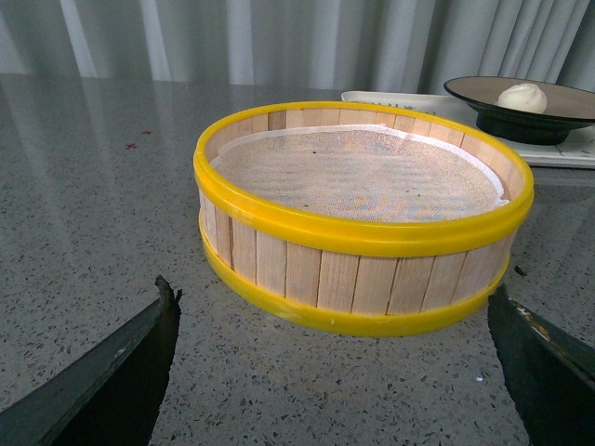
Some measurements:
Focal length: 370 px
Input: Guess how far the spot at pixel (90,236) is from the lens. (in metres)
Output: About 0.258 m
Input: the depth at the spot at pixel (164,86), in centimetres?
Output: About 67.1 cm
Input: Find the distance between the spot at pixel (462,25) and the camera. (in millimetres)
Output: About 642 mm
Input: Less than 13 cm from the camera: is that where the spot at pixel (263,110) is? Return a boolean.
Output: False
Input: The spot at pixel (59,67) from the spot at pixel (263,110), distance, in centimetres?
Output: About 58.3 cm
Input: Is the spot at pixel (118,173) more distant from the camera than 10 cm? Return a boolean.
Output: True
